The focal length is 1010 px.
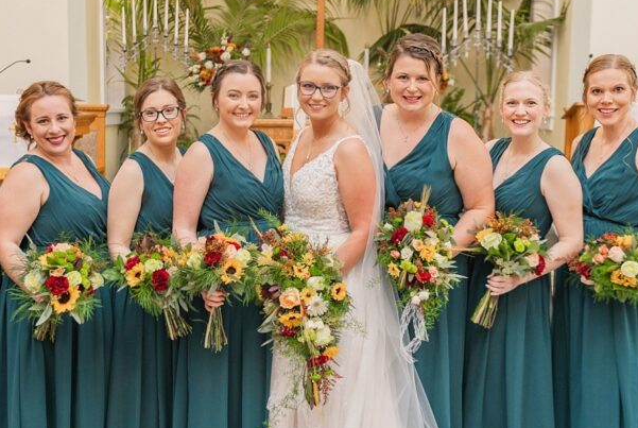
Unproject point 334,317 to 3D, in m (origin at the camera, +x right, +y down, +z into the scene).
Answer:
(0.06, 0.39, 3.84)

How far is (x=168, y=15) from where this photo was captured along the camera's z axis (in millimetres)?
9102

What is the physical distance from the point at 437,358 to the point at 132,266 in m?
1.36

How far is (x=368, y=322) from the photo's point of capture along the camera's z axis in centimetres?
408

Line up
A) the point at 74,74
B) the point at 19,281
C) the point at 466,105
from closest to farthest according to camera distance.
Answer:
the point at 19,281 → the point at 74,74 → the point at 466,105

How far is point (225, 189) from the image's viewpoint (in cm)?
409

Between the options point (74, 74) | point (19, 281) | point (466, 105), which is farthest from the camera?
point (466, 105)

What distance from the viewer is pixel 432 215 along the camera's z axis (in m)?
4.02

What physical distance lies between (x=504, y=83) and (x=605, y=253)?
32.6 inches

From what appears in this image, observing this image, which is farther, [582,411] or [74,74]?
[74,74]

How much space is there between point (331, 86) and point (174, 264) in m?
0.92

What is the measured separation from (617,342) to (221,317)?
167cm

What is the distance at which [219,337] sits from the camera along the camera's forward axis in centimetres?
406

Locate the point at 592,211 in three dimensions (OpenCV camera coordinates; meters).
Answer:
(1.17, -0.01, 4.38)

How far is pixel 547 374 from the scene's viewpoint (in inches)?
171

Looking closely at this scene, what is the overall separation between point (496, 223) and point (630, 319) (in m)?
0.75

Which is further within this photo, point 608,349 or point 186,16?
point 186,16

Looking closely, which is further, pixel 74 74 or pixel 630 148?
pixel 74 74

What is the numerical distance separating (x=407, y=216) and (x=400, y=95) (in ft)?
1.71

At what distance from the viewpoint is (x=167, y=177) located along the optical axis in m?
4.23

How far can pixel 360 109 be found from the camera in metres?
4.08

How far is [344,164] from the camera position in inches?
157

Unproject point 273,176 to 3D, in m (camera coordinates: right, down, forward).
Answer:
(-0.19, -0.15, 4.18)
